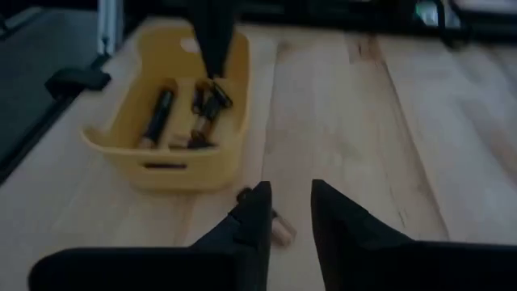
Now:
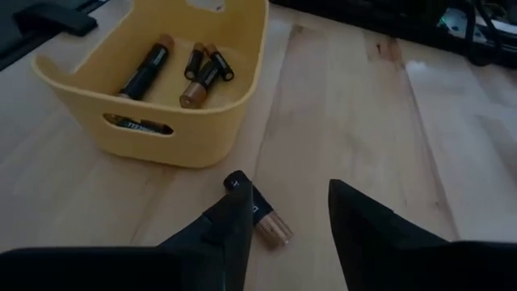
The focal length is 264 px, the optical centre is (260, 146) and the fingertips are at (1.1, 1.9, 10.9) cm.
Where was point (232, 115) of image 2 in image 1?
[233, 148]
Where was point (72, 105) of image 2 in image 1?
[115, 161]
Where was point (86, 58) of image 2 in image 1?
[113, 118]
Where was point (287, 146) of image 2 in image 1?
[284, 157]
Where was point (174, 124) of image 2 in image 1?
[190, 162]
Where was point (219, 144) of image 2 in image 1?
[227, 168]
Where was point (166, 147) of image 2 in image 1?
[186, 179]
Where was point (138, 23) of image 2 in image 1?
[146, 75]
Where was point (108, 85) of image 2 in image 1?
[132, 133]
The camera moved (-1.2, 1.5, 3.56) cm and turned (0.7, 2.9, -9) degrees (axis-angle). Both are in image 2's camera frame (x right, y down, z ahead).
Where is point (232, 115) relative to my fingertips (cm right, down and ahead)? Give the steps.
In image 1: (233, 148)
Lens distortion: small
Without the rotation = (233, 148) rotated by (-0.7, -2.9, 9) degrees = (219, 146)
Parallax in y = 146 - 115 = 31 px
Pixels from centre = 146 - 146 = 0 px
Depth = (focal length * move down - pixels from centre * move ahead) / parallax = (264 * 1.5 - 0 * 3.56) / 31 = (396 - 0) / 31 = 396 / 31 = 12.8 cm
Right of the camera = (x - centre x) * depth / focal length = (232 - 260) * 12.8 / 264 = -1.4 cm
Down from the camera = (y - centre y) * depth / focal length = (115 - 146) * 12.8 / 264 = -1.5 cm
From the fingertips = (right, down, depth) - fingertips = (-1.4, -1.5, 12.8) - (1.1, 1.9, 10.9) = (-2.5, -3.4, 1.9) cm
Would closing now pinch that exact spot? no
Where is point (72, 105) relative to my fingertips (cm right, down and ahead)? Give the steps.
In image 1: (115, 161)
Lens distortion: small
Without the rotation = (115, 161) rotated by (-0.7, -2.9, 9) degrees = (96, 140)
Parallax in y = 140 - 105 = 35 px
Pixels from centre = 140 - 146 = -6 px
Depth = (focal length * move down - pixels from centre * move ahead) / parallax = (264 * 1.5 - (-6) * 3.56) / 35 = (396 - (-21.36)) / 35 = 417.36 / 35 = 11.9 cm
Right of the camera = (x - centre x) * depth / focal length = (72 - 260) * 11.9 / 264 = -8.5 cm
Down from the camera = (y - centre y) * depth / focal length = (105 - 146) * 11.9 / 264 = -1.8 cm
From the fingertips = (right, down, depth) - fingertips = (-8.5, -1.8, 11.9) - (1.1, 1.9, 10.9) = (-9.6, -3.7, 1.0) cm
Would closing now pinch that exact spot? no
